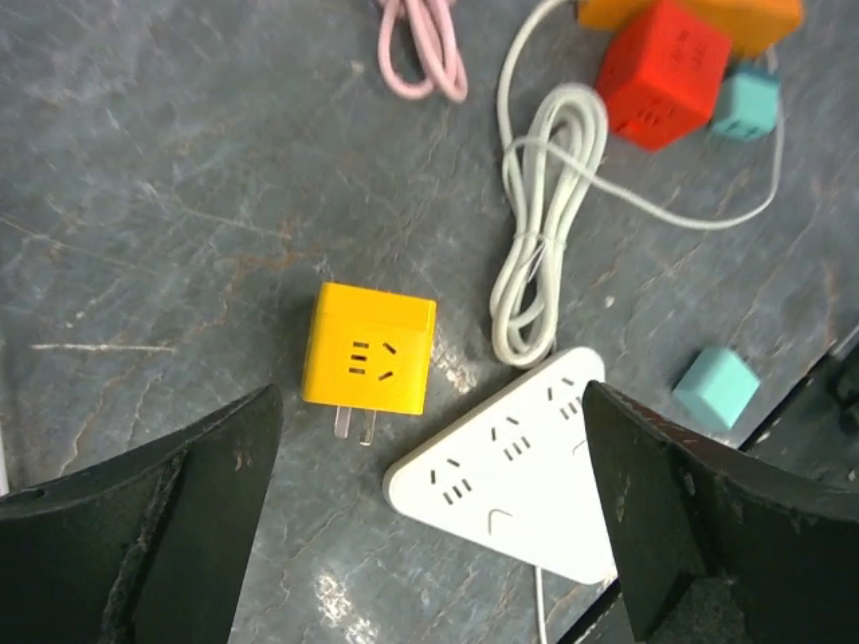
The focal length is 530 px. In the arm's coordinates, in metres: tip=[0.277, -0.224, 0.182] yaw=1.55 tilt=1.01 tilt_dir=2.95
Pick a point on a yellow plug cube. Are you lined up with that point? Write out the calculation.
Yellow plug cube: pixel (371, 336)
Spot straight below the gripper: (374, 386)
Error right in the image ≈ -0.002 m
Error up in the image ≈ 0.025 m
Image right, in the arm's axes = (cos(yaw), sin(yaw)) = (cos(1.55), sin(1.55)) = (0.021, 1.000)
Image up, in the arm's axes = (-sin(yaw), cos(yaw)) = (-1.000, 0.021)
Move = error right × image right + error up × image up = -0.002 × (0.021, 1.000) + 0.025 × (-1.000, 0.021) = (-0.025, -0.001) m
New position = tip + move = (0.277, -0.224) + (-0.025, -0.001) = (0.252, -0.225) m
Distance to move = √((-0.025)² + (-0.001)²) = 0.025 m
Lined up (within 0.02 m)? 0.025 ≥ 0.02, so no
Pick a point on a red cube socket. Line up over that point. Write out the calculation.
Red cube socket: pixel (666, 59)
Spot straight below the gripper: (374, 386)
Error right in the image ≈ 0.177 m
Error up in the image ≈ 0.197 m
Image right, in the arm's axes = (cos(yaw), sin(yaw)) = (cos(1.55), sin(1.55)) = (0.021, 1.000)
Image up, in the arm's axes = (-sin(yaw), cos(yaw)) = (-1.000, 0.021)
Move = error right × image right + error up × image up = 0.177 × (0.021, 1.000) + 0.197 × (-1.000, 0.021) = (-0.193, 0.181) m
New position = tip + move = (0.277, -0.224) + (-0.193, 0.181) = (0.084, -0.043) m
Distance to move = √((-0.193)² + 0.181²) = 0.265 m
Lined up before the move (within 0.02 m)? 0.265 ≥ 0.02, so no
